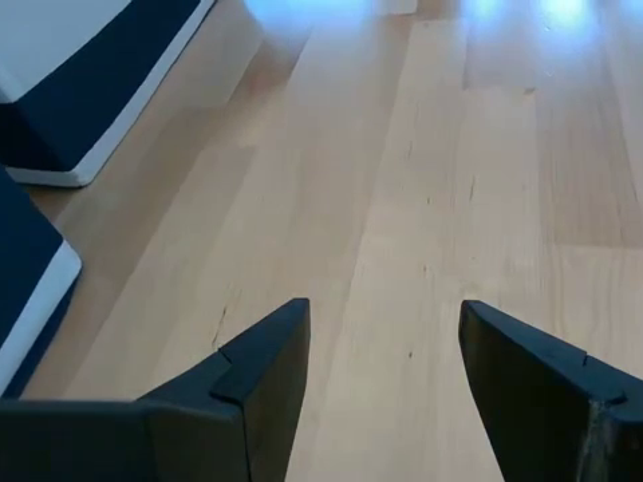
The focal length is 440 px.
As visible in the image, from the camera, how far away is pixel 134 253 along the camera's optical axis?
284 mm

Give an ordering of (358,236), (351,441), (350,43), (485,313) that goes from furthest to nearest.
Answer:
(350,43), (358,236), (351,441), (485,313)

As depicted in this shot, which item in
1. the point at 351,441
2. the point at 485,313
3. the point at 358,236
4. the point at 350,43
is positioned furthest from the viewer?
the point at 350,43

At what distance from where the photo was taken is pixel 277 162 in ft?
1.013

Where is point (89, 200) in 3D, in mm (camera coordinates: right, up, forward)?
(-172, 30, 324)

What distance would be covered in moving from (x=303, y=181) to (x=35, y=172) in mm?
196

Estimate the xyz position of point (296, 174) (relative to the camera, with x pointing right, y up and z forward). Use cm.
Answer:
(-1.7, 4.5, 29.8)

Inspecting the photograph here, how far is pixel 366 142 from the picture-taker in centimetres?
30.4

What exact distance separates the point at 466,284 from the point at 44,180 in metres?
0.305

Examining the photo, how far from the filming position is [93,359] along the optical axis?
243 millimetres

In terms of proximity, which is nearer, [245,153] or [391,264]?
[391,264]

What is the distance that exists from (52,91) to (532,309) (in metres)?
0.305

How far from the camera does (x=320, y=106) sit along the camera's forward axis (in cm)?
33.8

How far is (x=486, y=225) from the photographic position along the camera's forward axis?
0.798 feet

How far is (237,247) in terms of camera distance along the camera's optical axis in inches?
10.63

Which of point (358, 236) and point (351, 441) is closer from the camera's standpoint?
point (351, 441)

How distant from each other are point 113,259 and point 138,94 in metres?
0.152

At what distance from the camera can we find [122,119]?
342 millimetres

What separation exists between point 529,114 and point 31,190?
0.373 metres

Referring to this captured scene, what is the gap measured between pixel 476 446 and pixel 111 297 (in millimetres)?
218

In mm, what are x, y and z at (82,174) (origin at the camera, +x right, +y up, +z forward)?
(-175, 48, 321)

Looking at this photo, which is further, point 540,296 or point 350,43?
point 350,43

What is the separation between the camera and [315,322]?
228 mm
